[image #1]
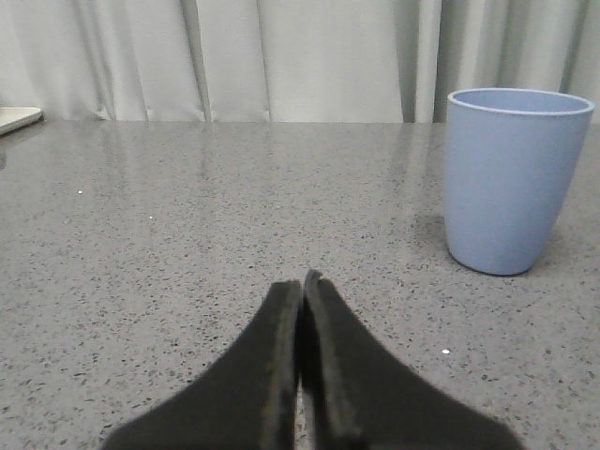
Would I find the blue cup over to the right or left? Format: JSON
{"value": "right"}
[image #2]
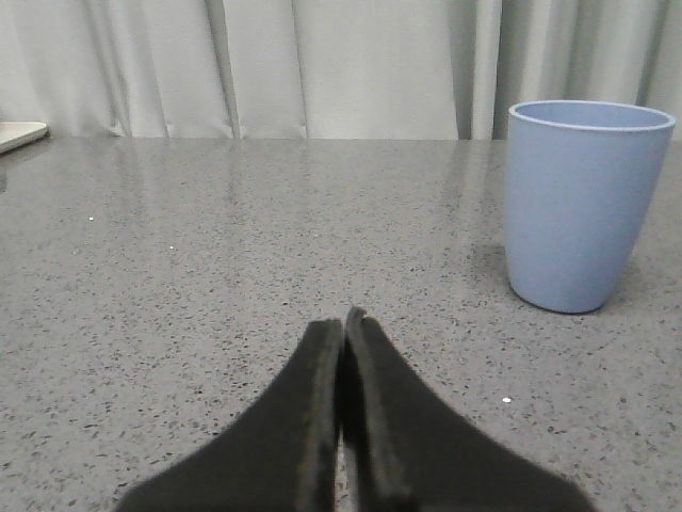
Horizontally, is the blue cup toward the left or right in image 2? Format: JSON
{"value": "right"}
